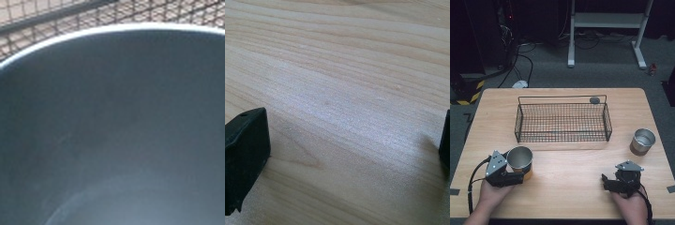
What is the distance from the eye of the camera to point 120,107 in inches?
4.38

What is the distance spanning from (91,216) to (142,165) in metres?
0.023

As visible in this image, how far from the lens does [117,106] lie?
111mm

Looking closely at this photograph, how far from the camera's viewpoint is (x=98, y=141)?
0.114 metres

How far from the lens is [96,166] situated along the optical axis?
0.390ft

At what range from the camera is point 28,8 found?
38.2 cm

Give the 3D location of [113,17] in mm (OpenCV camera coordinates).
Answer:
(1, -87, 365)

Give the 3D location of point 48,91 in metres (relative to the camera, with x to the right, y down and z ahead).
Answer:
(-0.015, -0.005, 0.097)

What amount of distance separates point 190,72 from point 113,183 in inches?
1.69

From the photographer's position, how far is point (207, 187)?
0.119 metres

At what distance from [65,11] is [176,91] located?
11.0 centimetres

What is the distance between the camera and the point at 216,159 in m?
0.113

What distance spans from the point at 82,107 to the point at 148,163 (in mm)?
31

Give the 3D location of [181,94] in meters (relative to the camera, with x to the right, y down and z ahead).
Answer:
(0.019, -0.005, 0.110)

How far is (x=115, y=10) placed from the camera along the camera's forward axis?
0.376 metres

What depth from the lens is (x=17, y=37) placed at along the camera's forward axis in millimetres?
334

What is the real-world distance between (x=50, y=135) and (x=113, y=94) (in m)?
0.020

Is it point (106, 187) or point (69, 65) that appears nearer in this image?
point (69, 65)

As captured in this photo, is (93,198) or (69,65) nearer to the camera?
(69,65)
